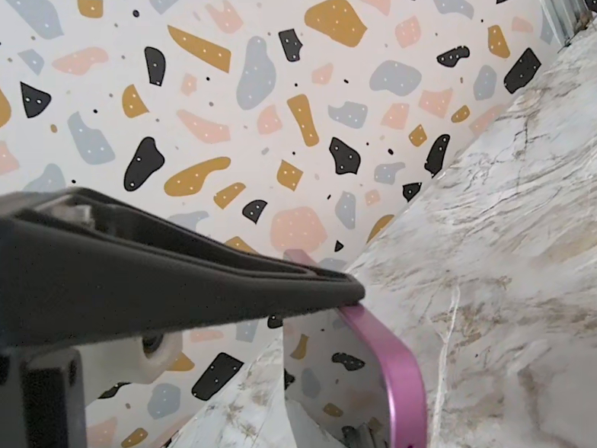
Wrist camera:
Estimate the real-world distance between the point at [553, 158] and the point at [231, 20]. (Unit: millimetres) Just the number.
326

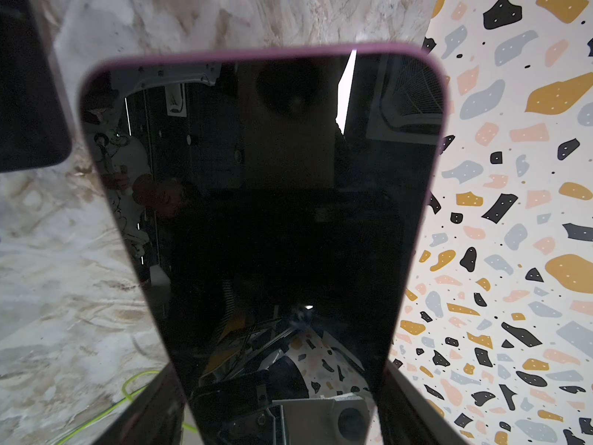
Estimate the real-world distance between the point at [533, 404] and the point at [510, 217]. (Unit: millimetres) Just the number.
380

